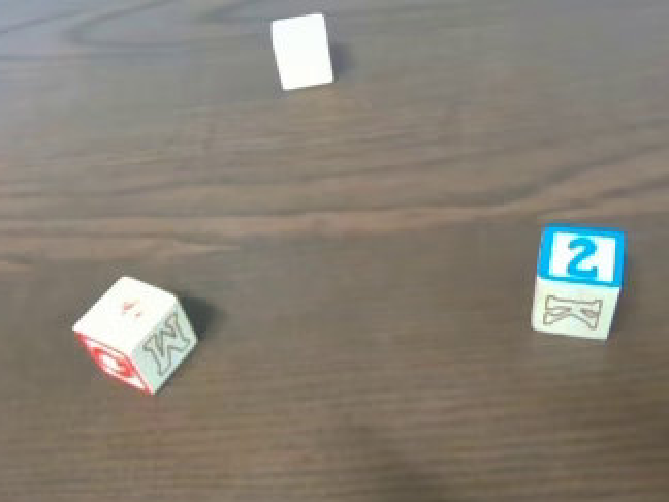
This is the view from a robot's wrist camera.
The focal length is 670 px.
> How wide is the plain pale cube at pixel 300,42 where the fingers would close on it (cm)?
3.1 centimeters
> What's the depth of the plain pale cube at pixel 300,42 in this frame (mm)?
386 millimeters
